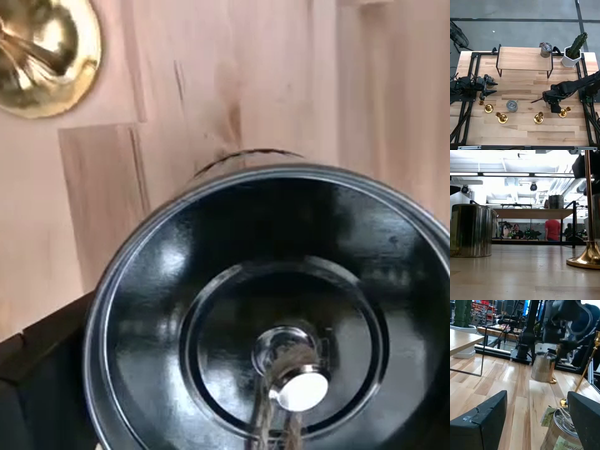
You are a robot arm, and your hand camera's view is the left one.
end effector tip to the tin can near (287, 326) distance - 2.8 cm.
